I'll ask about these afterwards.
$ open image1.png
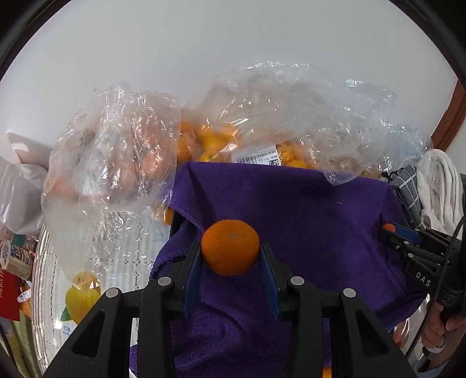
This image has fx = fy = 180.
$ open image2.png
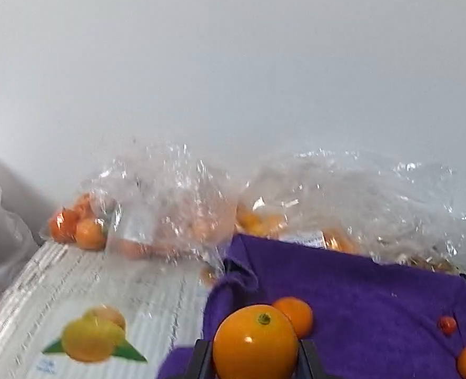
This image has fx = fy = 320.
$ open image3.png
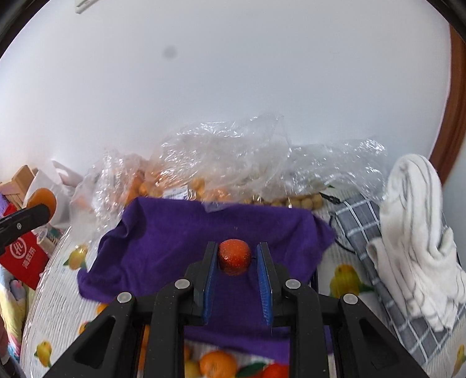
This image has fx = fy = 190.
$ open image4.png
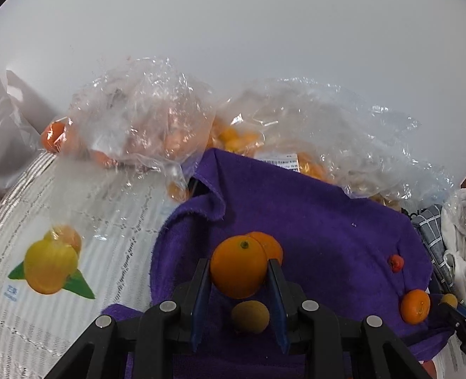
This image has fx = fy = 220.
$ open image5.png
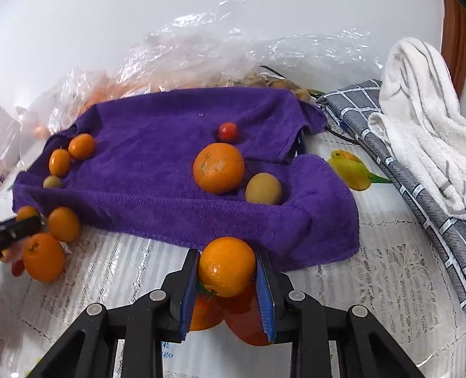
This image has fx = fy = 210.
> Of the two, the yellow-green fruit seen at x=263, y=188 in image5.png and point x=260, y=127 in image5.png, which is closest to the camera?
yellow-green fruit seen at x=263, y=188 in image5.png
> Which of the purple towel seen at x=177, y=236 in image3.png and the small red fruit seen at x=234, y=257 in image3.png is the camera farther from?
purple towel
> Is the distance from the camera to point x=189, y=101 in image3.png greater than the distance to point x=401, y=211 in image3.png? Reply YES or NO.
YES
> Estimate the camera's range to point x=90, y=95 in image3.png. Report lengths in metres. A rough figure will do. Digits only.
0.32
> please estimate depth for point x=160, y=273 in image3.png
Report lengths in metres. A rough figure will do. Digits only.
0.25
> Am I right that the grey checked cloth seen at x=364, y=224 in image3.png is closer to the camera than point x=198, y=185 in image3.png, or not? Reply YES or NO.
YES
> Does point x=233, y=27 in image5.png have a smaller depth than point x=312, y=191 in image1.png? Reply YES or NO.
NO
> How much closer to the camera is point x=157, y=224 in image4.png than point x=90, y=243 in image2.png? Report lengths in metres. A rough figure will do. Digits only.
0.16
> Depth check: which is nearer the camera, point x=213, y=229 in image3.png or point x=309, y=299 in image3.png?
point x=309, y=299 in image3.png
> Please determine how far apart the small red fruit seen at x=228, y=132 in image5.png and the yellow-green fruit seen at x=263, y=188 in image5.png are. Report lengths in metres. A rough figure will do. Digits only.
0.09
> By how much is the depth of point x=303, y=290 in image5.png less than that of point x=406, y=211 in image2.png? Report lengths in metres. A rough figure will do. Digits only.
0.29
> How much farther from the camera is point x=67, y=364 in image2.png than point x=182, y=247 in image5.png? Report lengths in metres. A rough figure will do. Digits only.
0.05
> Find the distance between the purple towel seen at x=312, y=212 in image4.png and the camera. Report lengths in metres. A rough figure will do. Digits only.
0.25
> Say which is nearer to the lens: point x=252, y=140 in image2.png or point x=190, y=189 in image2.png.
point x=190, y=189 in image2.png
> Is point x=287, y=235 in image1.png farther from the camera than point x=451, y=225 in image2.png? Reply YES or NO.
NO
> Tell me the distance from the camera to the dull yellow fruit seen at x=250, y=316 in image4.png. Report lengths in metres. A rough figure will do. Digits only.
0.12
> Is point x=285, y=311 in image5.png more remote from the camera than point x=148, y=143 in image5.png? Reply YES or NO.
NO
